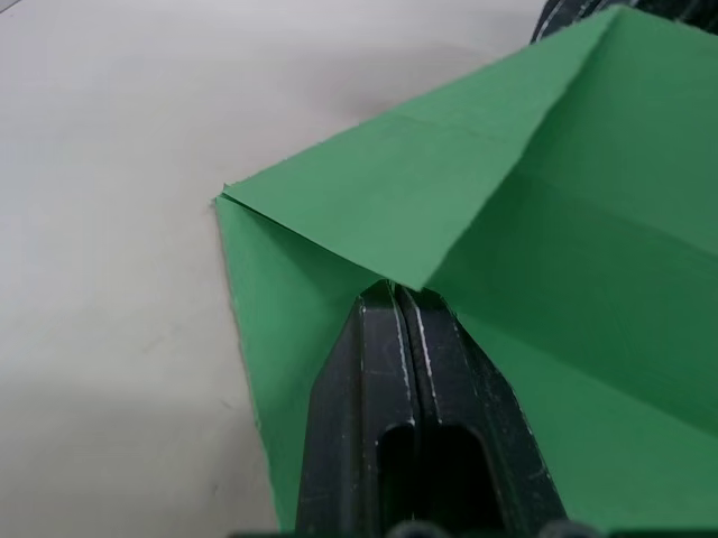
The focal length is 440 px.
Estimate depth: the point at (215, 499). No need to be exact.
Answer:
9 cm.
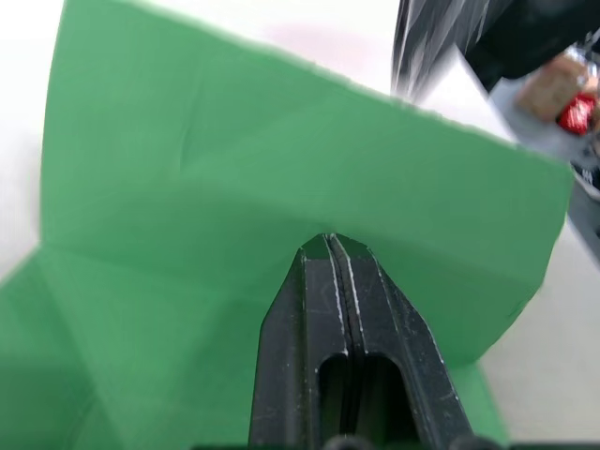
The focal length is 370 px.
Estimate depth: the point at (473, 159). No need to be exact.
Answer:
10 cm.
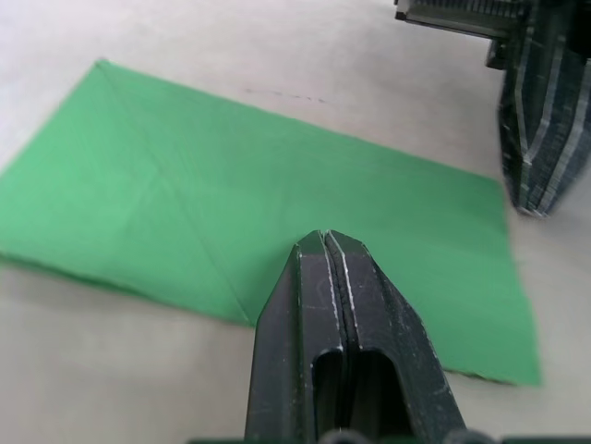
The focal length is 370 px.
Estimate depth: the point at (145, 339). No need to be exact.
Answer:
8 cm.
